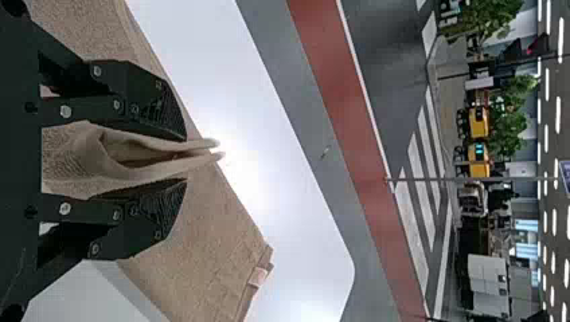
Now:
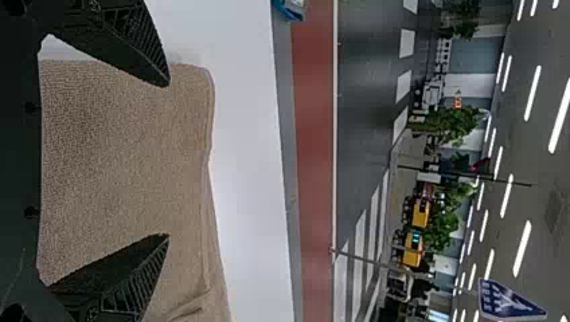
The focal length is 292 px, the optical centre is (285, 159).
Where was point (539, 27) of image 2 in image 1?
out of view
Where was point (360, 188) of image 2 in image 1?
[402, 112]
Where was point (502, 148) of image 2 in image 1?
[562, 19]
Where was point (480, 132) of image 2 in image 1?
[530, 11]
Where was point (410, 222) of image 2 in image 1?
[469, 134]
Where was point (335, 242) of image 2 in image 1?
[389, 171]
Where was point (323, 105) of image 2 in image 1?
[333, 33]
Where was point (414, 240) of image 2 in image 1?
[478, 152]
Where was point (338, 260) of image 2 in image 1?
[398, 190]
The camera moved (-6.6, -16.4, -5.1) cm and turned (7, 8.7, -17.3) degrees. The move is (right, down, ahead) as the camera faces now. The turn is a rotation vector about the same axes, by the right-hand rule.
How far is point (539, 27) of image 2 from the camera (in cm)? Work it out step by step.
Match in image 1: out of view, so can't triangulate
Depth by eye ~ 668.5 cm
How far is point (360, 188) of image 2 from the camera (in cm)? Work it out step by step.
Match in image 1: (402, 112)
Lens distortion: small
Without the rotation = (402, 112) rotated by (-7, -8.7, 17.3) degrees = (356, 177)
Shift in y = 177 - 188 = -11 px
Pixels from centre = 177 - 159 = 18 px
Depth = (focal length * move down - pixels from centre * move ahead) / shift = (292 * (-16.4) - 18 * (-5.1)) / (-11) = (-4788.8 - (-91.8)) / (-11) = -4697 / (-11) = 427.0 cm
